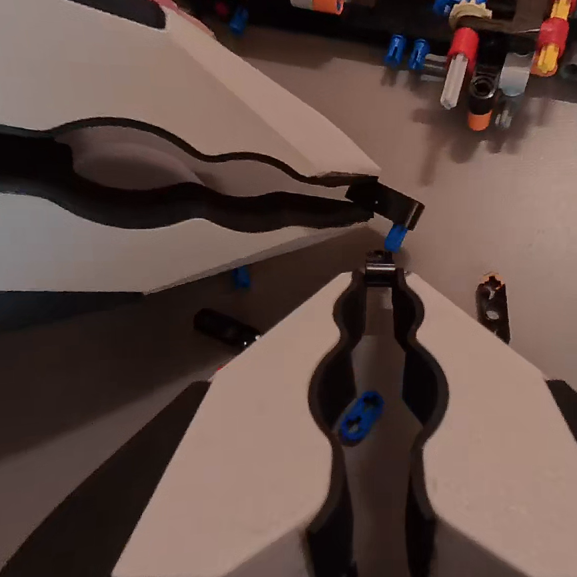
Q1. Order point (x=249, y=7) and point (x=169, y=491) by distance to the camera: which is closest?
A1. That would be point (x=169, y=491).

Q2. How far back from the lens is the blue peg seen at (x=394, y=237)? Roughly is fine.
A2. Maybe 153 millimeters.

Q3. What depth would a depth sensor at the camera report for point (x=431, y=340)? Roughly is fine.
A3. 101 millimeters from the camera.

